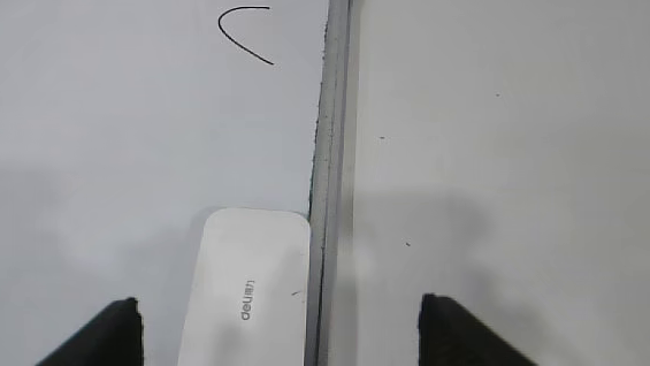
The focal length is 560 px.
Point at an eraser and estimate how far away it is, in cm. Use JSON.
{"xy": [241, 344], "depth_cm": 27.3}
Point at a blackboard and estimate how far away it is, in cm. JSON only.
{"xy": [327, 134], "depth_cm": 40.6}
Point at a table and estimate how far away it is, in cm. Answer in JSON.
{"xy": [512, 134], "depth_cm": 42.0}
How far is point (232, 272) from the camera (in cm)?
29.6
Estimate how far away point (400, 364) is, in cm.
31.6
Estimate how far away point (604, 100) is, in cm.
44.4
